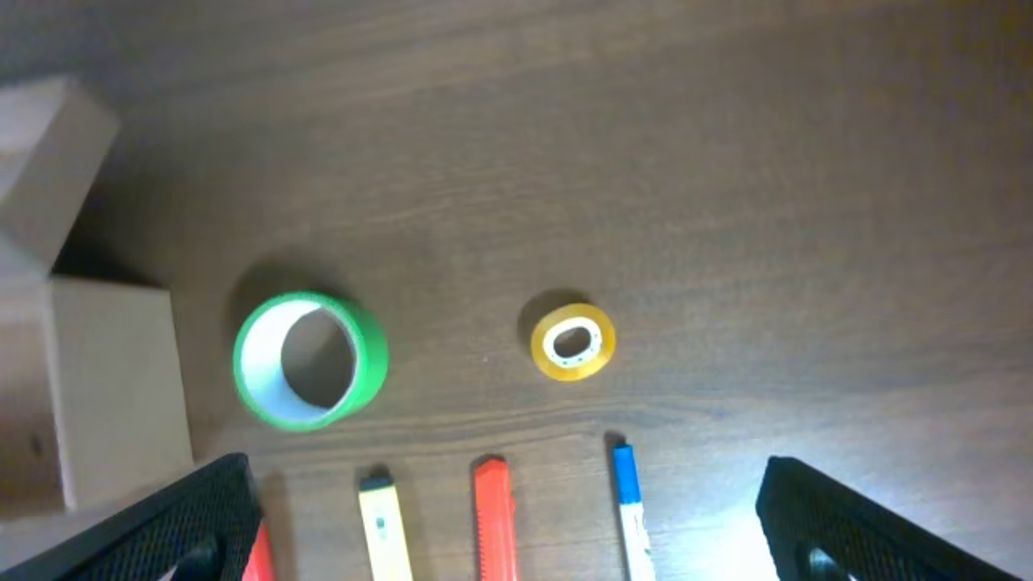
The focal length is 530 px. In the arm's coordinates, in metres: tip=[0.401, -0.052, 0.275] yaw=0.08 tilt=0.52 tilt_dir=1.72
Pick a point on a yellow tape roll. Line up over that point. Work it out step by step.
Yellow tape roll: at (568, 368)
Where the gripper would land: (529, 372)
Gap right in the image ≈ 0.027 m
Gap up in the image ≈ 0.004 m
Image right, in the arm's axes = (cos(yaw), sin(yaw)) = (cos(0.08), sin(0.08)) = (0.997, 0.080)
Image up, in the arm's axes = (-sin(yaw), cos(yaw)) = (-0.080, 0.997)
Move = gap right × image right + gap up × image up = 0.027 × (0.997, 0.080) + 0.004 × (-0.080, 0.997) = (0.027, 0.006) m
New position = tip + move = (0.401, -0.052) + (0.027, 0.006) = (0.428, -0.046) m
Distance to move = √(0.027² + 0.006²) = 0.028 m
Lined up before the move (within 0.02 m)? 0.028 ≥ 0.02, so no
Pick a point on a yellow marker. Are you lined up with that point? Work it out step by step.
Yellow marker: at (378, 497)
Where the gripper would land: (529, 372)
Gap right in the image ≈ -0.104 m
Gap up in the image ≈ -0.087 m
Image right, in the arm's axes = (cos(yaw), sin(yaw)) = (cos(0.08), sin(0.08)) = (0.997, 0.080)
Image up, in the arm's axes = (-sin(yaw), cos(yaw)) = (-0.080, 0.997)
Move = gap right × image right + gap up × image up = -0.104 × (0.997, 0.080) + (-0.087) × (-0.080, 0.997) = (-0.097, -0.095) m
New position = tip + move = (0.401, -0.052) + (-0.097, -0.095) = (0.304, -0.147) m
Distance to move = √((-0.097)² + (-0.095)²) = 0.136 m
Lined up (within 0.02 m)? 0.136 ≥ 0.02, so no
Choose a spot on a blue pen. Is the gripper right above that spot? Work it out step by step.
Blue pen: at (630, 497)
Where the gripper would land: (529, 372)
Gap right in the image ≈ 0.070 m
Gap up in the image ≈ -0.084 m
Image right, in the arm's axes = (cos(yaw), sin(yaw)) = (cos(0.08), sin(0.08)) = (0.997, 0.080)
Image up, in the arm's axes = (-sin(yaw), cos(yaw)) = (-0.080, 0.997)
Move = gap right × image right + gap up × image up = 0.070 × (0.997, 0.080) + (-0.084) × (-0.080, 0.997) = (0.077, -0.078) m
New position = tip + move = (0.401, -0.052) + (0.077, -0.078) = (0.478, -0.130) m
Distance to move = √(0.077² + (-0.078)²) = 0.110 m
Lined up (within 0.02 m)? 0.110 ≥ 0.02, so no
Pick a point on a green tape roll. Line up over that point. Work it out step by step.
Green tape roll: at (270, 397)
Where the gripper would land: (529, 372)
Gap right in the image ≈ -0.175 m
Gap up in the image ≈ -0.017 m
Image right, in the arm's axes = (cos(yaw), sin(yaw)) = (cos(0.08), sin(0.08)) = (0.997, 0.080)
Image up, in the arm's axes = (-sin(yaw), cos(yaw)) = (-0.080, 0.997)
Move = gap right × image right + gap up × image up = -0.175 × (0.997, 0.080) + (-0.017) × (-0.080, 0.997) = (-0.173, -0.031) m
New position = tip + move = (0.401, -0.052) + (-0.173, -0.031) = (0.228, -0.083) m
Distance to move = √((-0.173)² + (-0.031)²) = 0.176 m
Lined up before the move (within 0.02 m)? 0.176 ≥ 0.02, so no
